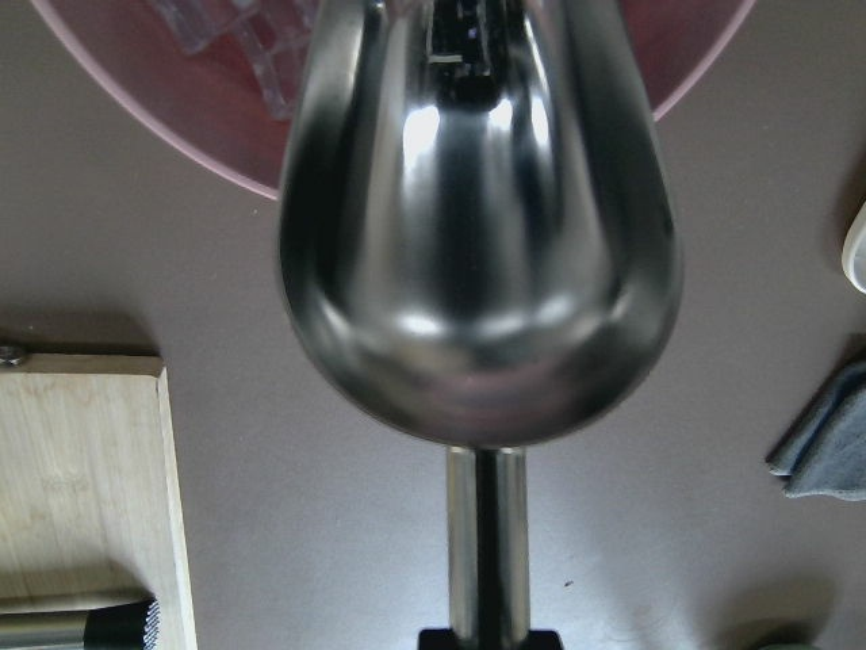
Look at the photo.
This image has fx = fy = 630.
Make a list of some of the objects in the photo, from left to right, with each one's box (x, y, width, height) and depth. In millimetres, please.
wooden tray: [0, 355, 196, 295]; 335 mm
pink bowl: [32, 0, 723, 198]; 184 mm
gray cloth: [767, 360, 99, 141]; 418 mm

